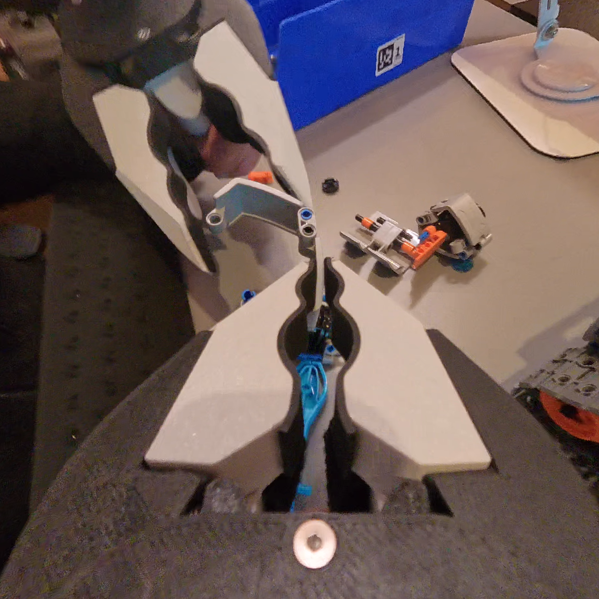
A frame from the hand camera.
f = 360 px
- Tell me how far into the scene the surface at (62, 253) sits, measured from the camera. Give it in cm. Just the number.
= 30.0
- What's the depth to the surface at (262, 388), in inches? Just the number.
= 3.1
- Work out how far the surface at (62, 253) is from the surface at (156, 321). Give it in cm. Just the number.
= 11.6
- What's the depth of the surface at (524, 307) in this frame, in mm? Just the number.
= 237
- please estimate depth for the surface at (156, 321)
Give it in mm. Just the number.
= 253
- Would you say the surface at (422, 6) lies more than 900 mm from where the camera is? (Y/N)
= N.
